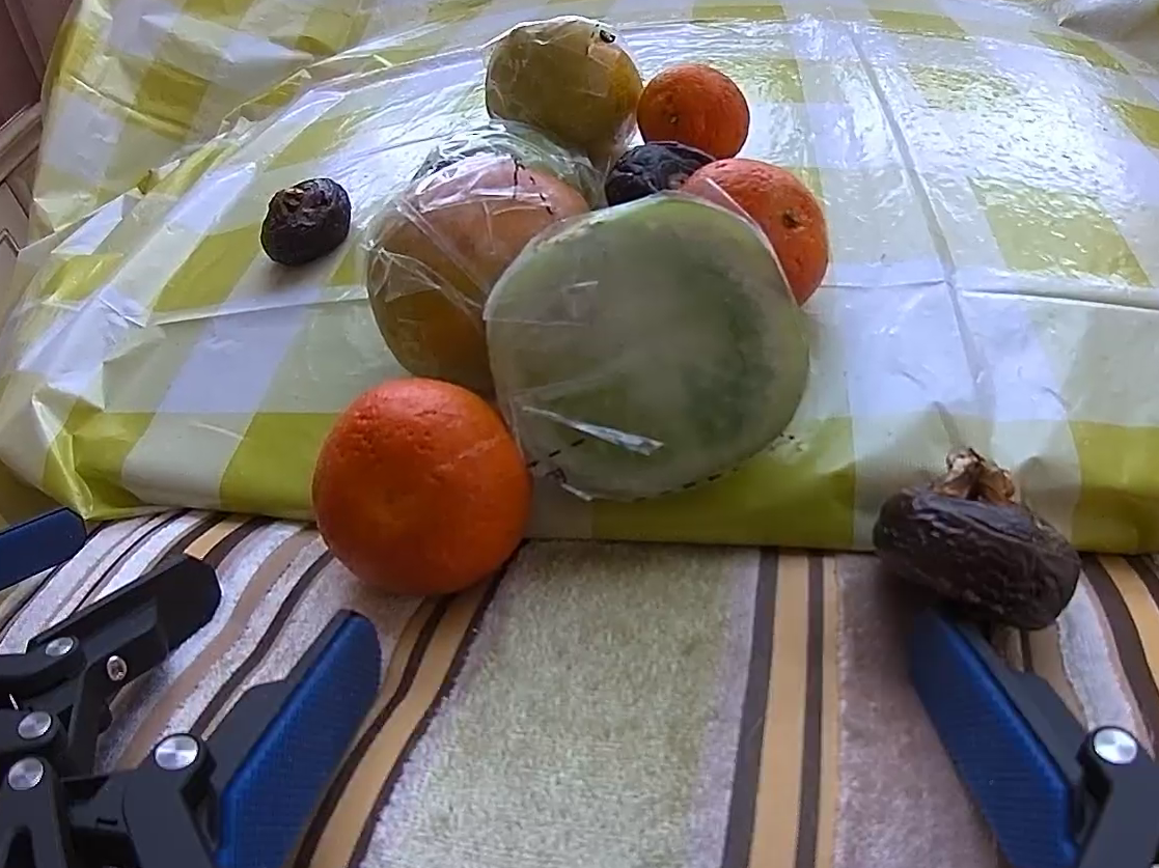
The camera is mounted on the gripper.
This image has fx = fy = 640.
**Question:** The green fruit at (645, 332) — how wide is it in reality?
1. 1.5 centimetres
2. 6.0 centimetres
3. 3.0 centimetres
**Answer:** 2.

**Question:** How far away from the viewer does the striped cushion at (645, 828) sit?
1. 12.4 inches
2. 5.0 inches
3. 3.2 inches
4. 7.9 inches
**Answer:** 3.

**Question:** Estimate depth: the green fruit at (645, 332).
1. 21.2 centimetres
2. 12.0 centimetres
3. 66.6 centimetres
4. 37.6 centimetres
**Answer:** 2.

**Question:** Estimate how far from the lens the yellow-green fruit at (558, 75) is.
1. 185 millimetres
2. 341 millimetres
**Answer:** 1.

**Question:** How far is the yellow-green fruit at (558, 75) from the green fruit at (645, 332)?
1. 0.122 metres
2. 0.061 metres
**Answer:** 1.

